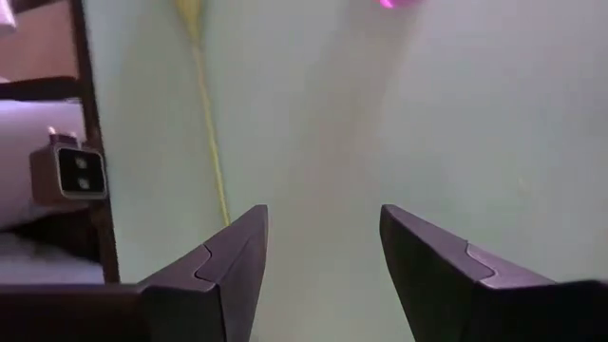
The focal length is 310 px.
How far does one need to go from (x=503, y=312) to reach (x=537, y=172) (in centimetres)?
23.7

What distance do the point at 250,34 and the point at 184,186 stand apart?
153mm

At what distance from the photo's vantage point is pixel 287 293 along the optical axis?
25.5 centimetres

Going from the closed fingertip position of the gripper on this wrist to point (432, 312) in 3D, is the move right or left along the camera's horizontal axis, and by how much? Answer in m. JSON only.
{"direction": "right", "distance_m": 0.021}

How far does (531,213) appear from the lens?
234 millimetres

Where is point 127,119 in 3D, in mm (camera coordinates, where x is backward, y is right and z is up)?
(-296, -169, 47)

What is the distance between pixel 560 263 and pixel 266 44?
0.296m

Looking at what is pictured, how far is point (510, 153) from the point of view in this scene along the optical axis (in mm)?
241

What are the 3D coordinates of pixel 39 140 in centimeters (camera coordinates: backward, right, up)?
(-29.2, -25.2, 2.6)

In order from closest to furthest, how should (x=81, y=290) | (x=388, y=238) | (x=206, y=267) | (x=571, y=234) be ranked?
(x=81, y=290)
(x=206, y=267)
(x=388, y=238)
(x=571, y=234)

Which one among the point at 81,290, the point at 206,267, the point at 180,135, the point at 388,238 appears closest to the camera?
the point at 81,290

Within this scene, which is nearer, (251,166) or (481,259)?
(481,259)

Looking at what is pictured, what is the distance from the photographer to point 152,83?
0.971 feet

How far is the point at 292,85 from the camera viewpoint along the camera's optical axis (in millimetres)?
275

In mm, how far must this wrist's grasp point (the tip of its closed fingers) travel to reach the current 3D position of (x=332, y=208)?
150

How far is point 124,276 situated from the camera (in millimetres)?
278

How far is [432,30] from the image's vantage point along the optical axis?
262 millimetres

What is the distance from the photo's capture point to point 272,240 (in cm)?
26.2

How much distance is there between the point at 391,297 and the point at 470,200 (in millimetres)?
98

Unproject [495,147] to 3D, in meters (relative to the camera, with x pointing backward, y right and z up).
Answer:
(-0.243, 0.153, 0.016)

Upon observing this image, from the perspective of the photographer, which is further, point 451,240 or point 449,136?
point 449,136

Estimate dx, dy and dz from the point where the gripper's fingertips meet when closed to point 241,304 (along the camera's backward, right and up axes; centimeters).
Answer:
(3.6, -2.5, -1.4)

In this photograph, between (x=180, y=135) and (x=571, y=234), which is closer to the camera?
(x=571, y=234)

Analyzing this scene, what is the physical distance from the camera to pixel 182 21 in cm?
29.8

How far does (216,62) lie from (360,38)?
13.4 cm

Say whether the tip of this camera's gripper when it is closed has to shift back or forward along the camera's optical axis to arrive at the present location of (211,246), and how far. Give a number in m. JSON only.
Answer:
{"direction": "back", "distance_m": 0.036}

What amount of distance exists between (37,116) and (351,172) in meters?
0.313
